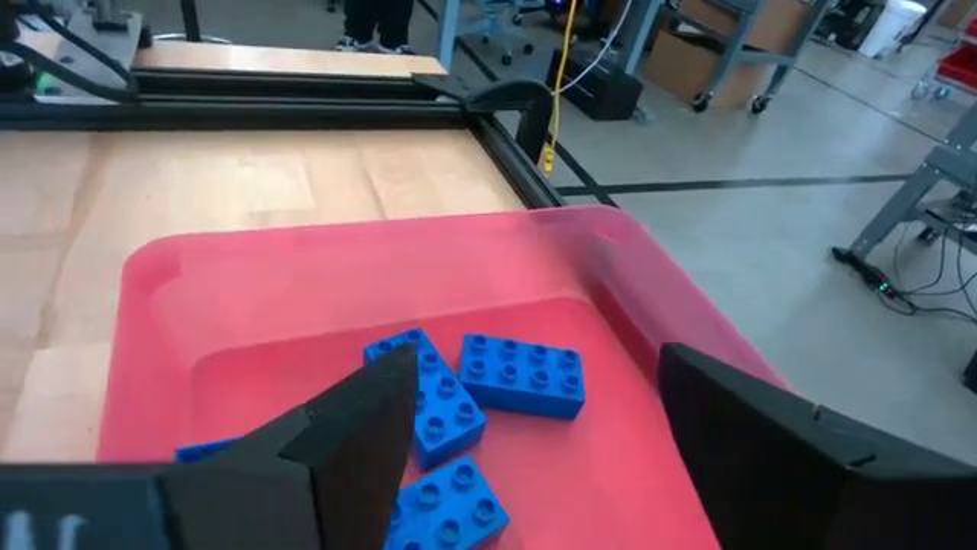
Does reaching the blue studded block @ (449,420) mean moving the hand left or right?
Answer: The answer is left.
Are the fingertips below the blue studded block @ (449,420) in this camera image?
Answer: No.
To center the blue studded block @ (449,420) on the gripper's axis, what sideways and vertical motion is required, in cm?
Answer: Shift 2.9 cm to the left and 7.9 cm down.
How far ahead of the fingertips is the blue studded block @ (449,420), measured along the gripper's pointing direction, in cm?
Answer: 8.5 cm.
